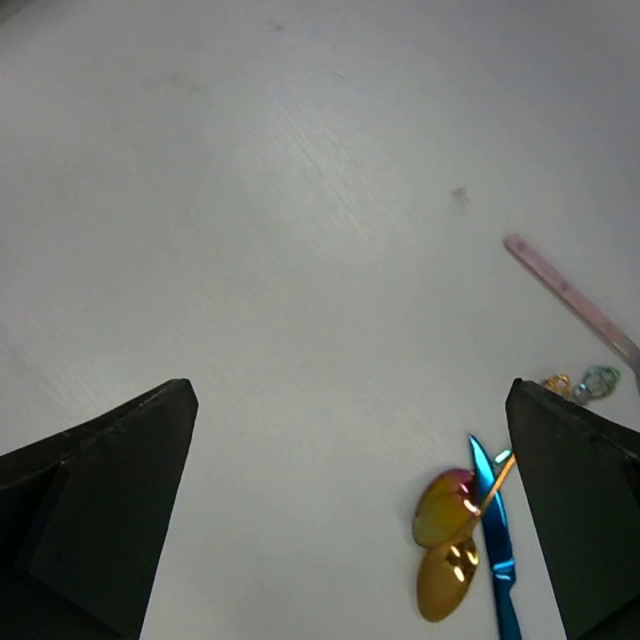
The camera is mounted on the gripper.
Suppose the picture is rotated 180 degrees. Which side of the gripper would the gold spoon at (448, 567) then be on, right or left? left
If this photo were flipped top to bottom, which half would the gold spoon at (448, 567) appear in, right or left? right
